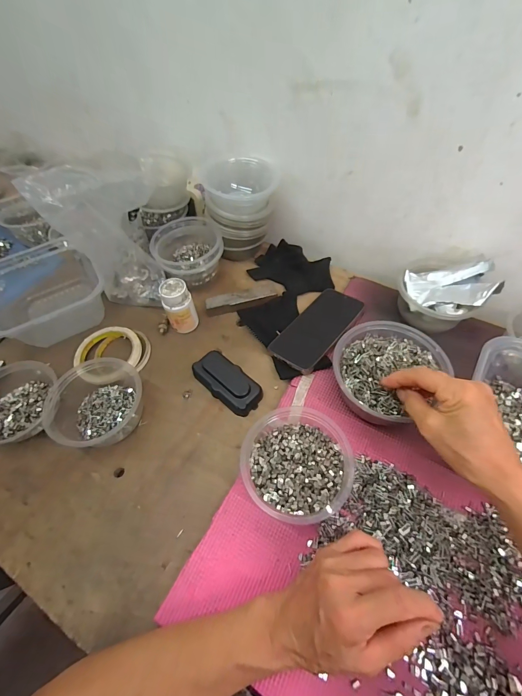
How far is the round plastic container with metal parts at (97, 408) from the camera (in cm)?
43.3
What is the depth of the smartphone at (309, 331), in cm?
49.4
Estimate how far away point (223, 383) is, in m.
0.45
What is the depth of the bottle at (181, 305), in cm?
49.6
